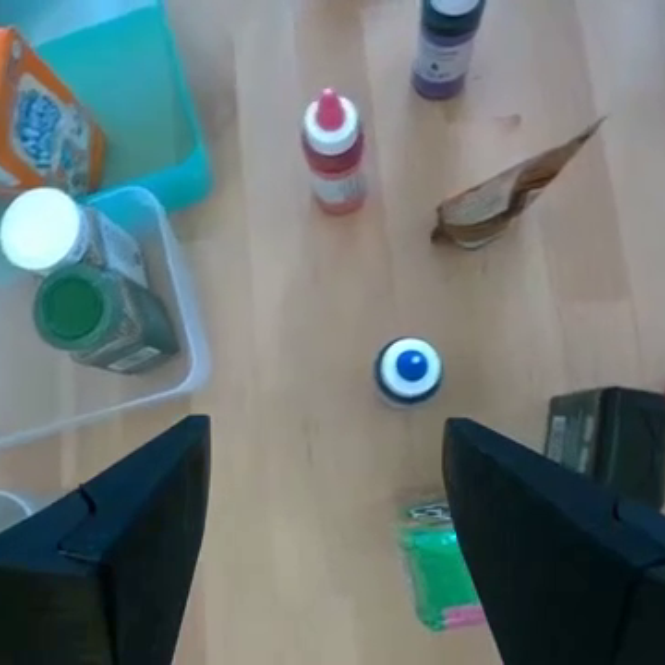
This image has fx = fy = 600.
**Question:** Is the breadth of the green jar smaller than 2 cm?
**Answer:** Nope.

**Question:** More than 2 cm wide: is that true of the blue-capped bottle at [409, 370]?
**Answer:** Yep.

